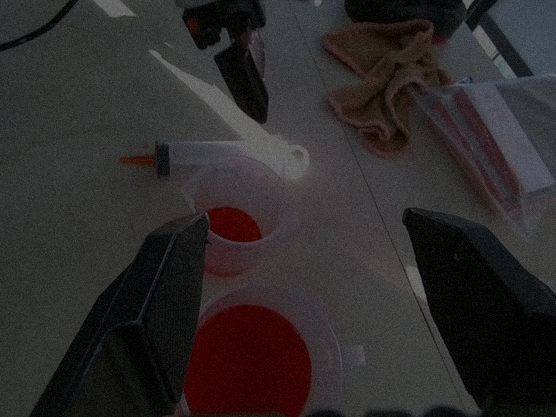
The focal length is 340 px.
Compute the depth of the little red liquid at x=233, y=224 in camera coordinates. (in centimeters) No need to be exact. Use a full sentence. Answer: Seen from the camera, the little red liquid at x=233, y=224 lies at a depth of 31 cm.
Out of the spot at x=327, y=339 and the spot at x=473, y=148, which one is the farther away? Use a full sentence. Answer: Ranking the spot at x=327, y=339 and the spot at x=473, y=148 by depth, the farther comes out as the spot at x=473, y=148.
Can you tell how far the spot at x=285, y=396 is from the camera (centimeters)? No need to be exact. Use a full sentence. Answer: Along the camera's viewing axis, the spot at x=285, y=396 is 23 cm out.
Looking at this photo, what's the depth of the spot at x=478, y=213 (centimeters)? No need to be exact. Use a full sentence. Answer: The spot at x=478, y=213 sits 44 cm from the camera.
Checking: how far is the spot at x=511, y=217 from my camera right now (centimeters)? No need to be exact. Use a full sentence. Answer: Along the camera's viewing axis, the spot at x=511, y=217 is 41 cm out.
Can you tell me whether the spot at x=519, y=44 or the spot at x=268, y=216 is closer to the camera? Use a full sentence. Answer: Between the spot at x=519, y=44 and the spot at x=268, y=216, the one closer to the camera is the spot at x=268, y=216.
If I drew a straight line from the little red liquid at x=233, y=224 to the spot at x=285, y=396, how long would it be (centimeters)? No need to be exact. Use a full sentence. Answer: The 3D distance between the little red liquid at x=233, y=224 and the spot at x=285, y=396 comes to 14 cm.
